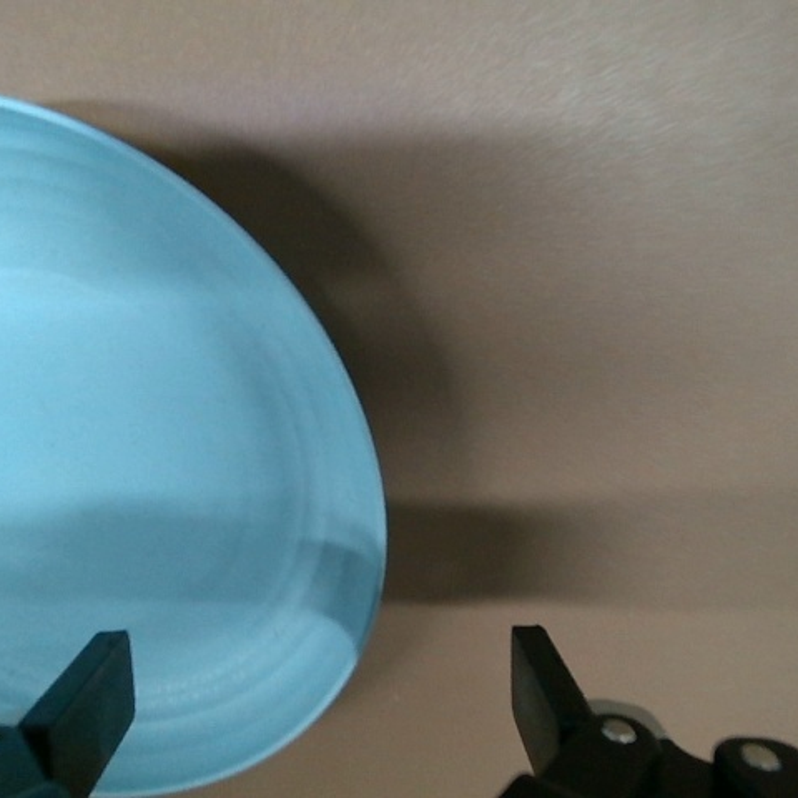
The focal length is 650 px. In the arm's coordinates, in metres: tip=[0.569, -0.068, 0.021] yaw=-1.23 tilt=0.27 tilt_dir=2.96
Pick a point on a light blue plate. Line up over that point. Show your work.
Light blue plate: pixel (98, 424)
Spot straight below the gripper: (332, 604)
Gap right in the image ≈ -0.066 m
Gap up in the image ≈ 0.047 m
Image right, in the arm's axes = (cos(yaw), sin(yaw)) = (cos(-1.23), sin(-1.23)) = (0.334, -0.942)
Image up, in the arm's axes = (-sin(yaw), cos(yaw)) = (0.942, 0.334)
Move = gap right · image right + gap up · image up = -0.066 · (0.334, -0.942) + 0.047 · (0.942, 0.334) = (0.022, 0.078) m
Goal = tip + move = (0.569, -0.068) + (0.022, 0.078) = (0.591, 0.010) m
Distance to move = √(0.022² + 0.078²) = 0.081 m
Lined up already (within 0.02 m)? 0.081 ≥ 0.02, so no
